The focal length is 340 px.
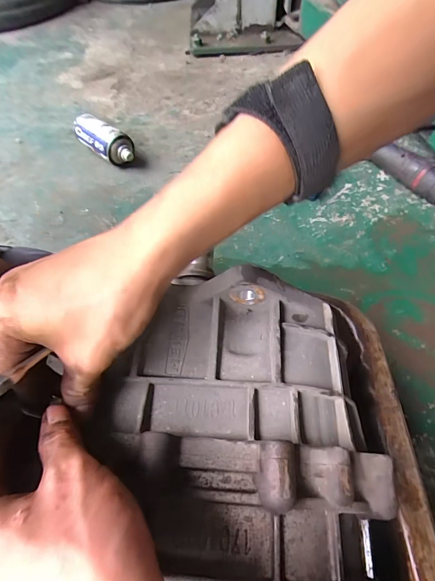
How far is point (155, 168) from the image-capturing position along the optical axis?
69.7 centimetres

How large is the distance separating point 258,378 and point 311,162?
0.458ft

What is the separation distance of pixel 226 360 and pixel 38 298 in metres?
0.128

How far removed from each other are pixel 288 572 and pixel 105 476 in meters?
0.112

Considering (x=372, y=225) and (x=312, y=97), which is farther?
(x=372, y=225)

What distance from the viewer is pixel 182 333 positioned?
0.837 ft

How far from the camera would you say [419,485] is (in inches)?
9.97

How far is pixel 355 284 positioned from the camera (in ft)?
1.659

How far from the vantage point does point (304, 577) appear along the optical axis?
0.592 feet

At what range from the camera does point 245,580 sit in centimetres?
17.7

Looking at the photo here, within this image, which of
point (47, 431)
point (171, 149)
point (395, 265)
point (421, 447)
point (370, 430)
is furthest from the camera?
point (171, 149)

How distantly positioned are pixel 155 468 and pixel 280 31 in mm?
1235

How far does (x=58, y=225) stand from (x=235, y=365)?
498mm

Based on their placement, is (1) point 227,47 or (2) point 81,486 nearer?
(2) point 81,486

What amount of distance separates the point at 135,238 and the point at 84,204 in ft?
1.711

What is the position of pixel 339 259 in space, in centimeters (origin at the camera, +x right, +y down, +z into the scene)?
(18.9, -4.8, 53.7)

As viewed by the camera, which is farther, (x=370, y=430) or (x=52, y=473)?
(x=370, y=430)

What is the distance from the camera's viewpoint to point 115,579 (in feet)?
0.408

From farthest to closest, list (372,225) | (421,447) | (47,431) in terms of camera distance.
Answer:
(372,225), (421,447), (47,431)

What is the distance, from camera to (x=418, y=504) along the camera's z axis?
24.7cm

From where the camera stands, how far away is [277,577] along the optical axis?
6.92 inches

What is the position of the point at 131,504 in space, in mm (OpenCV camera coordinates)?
(-38, 94, 150)

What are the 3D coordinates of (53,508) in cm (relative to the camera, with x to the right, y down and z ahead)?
(-6.7, 8.9, 13.9)
